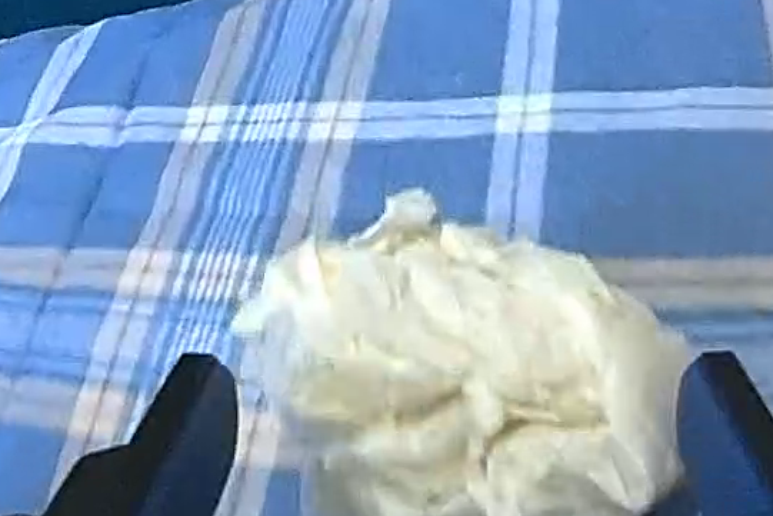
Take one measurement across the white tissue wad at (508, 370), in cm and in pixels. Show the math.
True size ≈ 5.7 cm
Opposite edges: (301, 448), (653, 317)
Apparent size = √((653 - 301)² + (448 - 317)²) = 376 px
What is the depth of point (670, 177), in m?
0.19
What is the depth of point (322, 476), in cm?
12.7
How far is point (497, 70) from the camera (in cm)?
22.2
